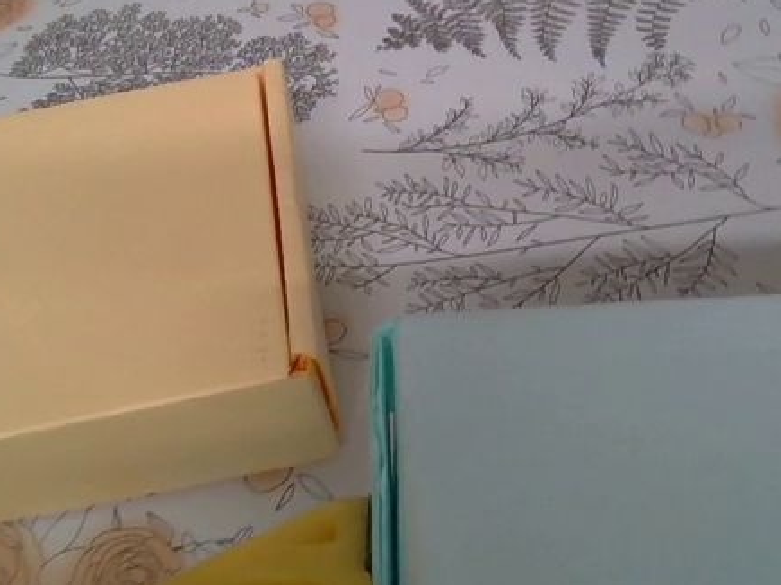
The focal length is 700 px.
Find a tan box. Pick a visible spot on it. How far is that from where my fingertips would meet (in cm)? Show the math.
Where the fingertips would meet: pixel (402, 536), depth ≈ 9.4 cm
Tan box: pixel (65, 302), depth ≈ 16.1 cm
Ahead = object depth - fingertip depth = 16.1 - 9.4 = 6.7 cm
Right of the fingertips ≈ -7.7 cm
Down from the fingertips ≈ -2.9 cm
Distance = sqrt(ahead^2 + right^2 + down^2) = sqrt(6.7^2 + (-7.7)^2 + (-2.9)^2) = 10.6 cm
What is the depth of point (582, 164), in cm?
22.8
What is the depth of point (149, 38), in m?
0.278
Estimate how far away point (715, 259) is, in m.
0.205
